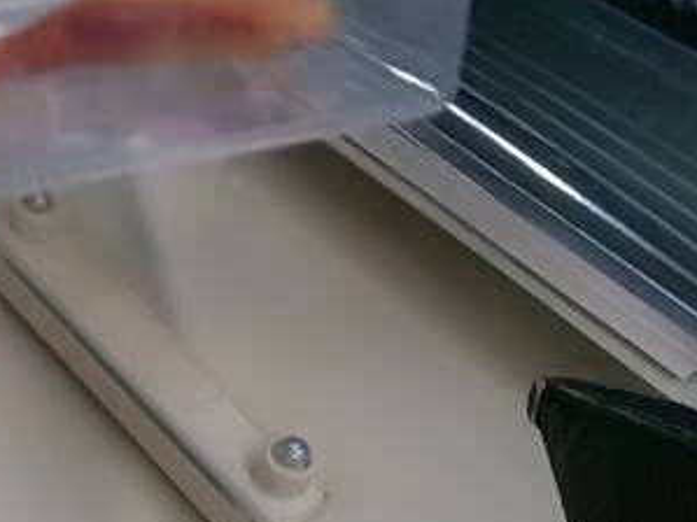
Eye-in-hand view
Could you tell me how far apart the spot at 141,418 and the spot at 625,271 really are?
Options: 7 cm | 15 cm | 11 cm
15 cm
Tell me if the spot at 325,339 is farther away than the spot at 141,418.
Options: No | Yes
Yes
Is it the case that the spot at 665,315 lies farther from the camera than the spot at 180,367?
Options: No | Yes
Yes
camera to the spot at 555,357 distance pls
Options: 32 cm | 83 cm | 51 cm | 135 cm
32 cm
